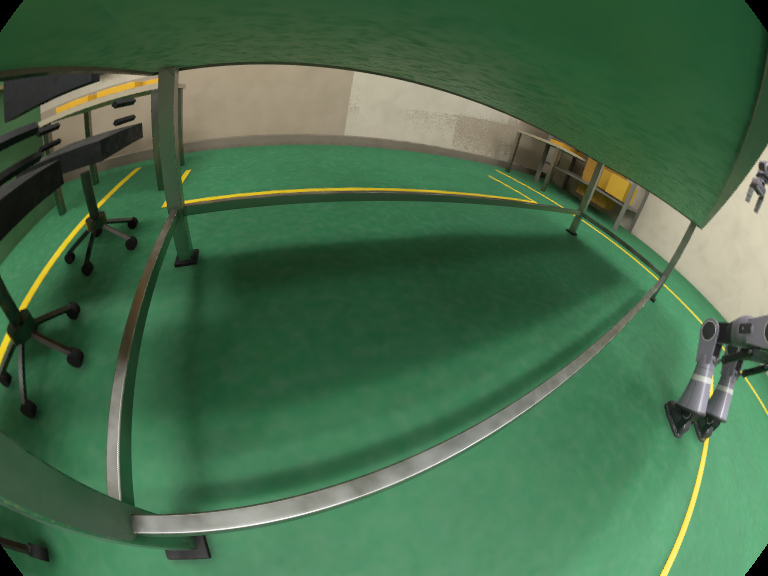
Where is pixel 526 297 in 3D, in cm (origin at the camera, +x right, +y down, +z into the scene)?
(65.2, 4.3, 115.9)

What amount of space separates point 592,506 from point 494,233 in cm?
157.4

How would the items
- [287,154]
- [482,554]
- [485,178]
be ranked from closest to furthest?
[482,554], [287,154], [485,178]

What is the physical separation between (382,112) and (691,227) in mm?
3654

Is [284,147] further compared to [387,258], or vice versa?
[284,147]

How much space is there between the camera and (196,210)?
0.838m

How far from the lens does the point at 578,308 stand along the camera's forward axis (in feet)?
3.868

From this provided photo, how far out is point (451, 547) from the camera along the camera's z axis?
0.385 meters

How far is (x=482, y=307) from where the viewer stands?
40.99 inches

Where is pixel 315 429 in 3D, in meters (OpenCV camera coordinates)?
(-0.157, 0.325, 0.569)

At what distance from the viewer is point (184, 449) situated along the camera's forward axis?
43.7cm

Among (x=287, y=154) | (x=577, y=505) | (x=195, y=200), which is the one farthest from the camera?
(x=287, y=154)

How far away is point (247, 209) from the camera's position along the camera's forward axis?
4.470 feet

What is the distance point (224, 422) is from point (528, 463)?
762 millimetres

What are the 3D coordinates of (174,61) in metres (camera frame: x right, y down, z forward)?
(-0.573, -0.619, 0.420)

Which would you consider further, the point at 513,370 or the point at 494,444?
the point at 513,370

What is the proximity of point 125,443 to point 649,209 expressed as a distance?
6110mm

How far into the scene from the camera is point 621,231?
331.3 centimetres

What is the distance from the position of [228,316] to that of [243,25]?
2.525ft

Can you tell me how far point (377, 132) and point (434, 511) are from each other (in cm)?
391.5

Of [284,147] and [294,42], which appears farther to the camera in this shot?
[284,147]

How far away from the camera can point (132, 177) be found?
1.655 meters

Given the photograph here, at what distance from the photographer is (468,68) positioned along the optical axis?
0.449m
